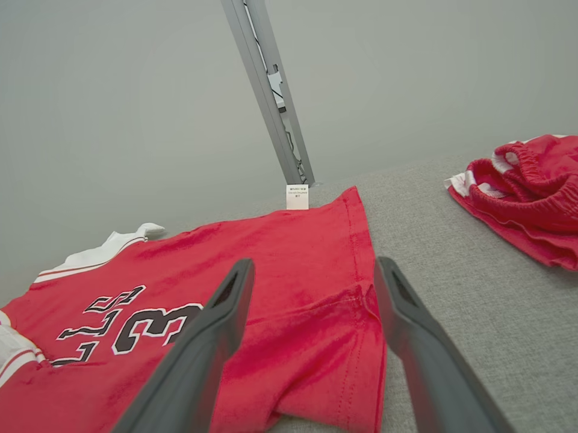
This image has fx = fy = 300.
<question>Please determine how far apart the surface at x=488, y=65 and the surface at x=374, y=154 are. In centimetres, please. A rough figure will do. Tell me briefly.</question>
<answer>The 3D distance between the surface at x=488, y=65 and the surface at x=374, y=154 comes to 27cm.</answer>
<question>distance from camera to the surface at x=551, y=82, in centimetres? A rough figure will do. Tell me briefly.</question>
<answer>Along the camera's viewing axis, the surface at x=551, y=82 is 52cm out.</answer>
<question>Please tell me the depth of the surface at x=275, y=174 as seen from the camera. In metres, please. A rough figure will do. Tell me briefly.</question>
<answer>Along the camera's viewing axis, the surface at x=275, y=174 is 0.69m out.</answer>
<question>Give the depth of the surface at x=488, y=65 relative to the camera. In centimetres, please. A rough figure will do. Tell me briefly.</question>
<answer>Looking through the camera, the surface at x=488, y=65 is about 52cm away.</answer>
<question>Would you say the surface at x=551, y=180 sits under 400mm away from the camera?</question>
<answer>yes</answer>
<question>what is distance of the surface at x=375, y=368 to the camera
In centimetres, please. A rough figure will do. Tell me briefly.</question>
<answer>The surface at x=375, y=368 has a depth from the camera of 15cm.</answer>
